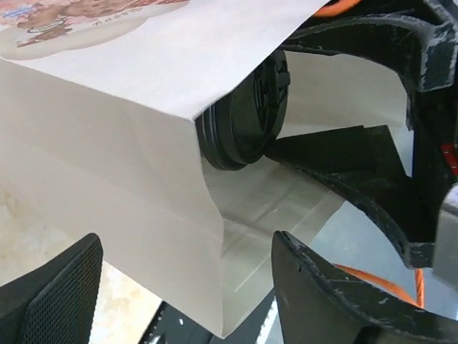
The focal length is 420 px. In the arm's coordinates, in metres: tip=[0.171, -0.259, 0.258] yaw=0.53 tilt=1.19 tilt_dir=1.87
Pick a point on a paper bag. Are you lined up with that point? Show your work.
Paper bag: at (80, 101)
Spot straight below the gripper: (186, 242)
Error right in the image ≈ -0.044 m
Error up in the image ≈ 0.040 m
Image right, in the arm's axes = (cos(yaw), sin(yaw)) = (cos(0.53), sin(0.53)) = (0.863, 0.506)
Image up, in the arm's axes = (-sin(yaw), cos(yaw)) = (-0.506, 0.863)
Move = error right · image right + error up · image up = -0.044 · (0.863, 0.506) + 0.040 · (-0.506, 0.863) = (-0.058, 0.012) m
Target = tip + move = (0.171, -0.259) + (-0.058, 0.012) = (0.113, -0.247) m
Distance to move = √((-0.058)² + 0.012²) = 0.059 m
Lined up (within 0.02 m)? 0.059 ≥ 0.02, so no
